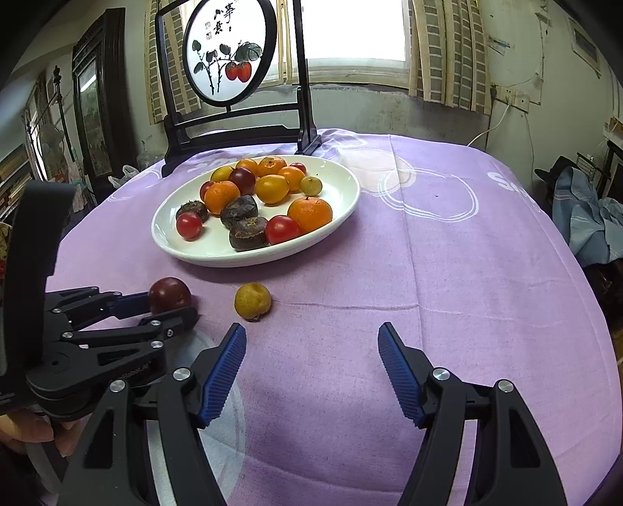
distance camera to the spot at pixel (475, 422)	4.0 in
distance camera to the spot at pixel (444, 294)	7.0 in
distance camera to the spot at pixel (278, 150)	17.7 in
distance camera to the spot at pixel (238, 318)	7.1 in
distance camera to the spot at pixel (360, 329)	6.6 in
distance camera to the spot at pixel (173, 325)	5.5 in
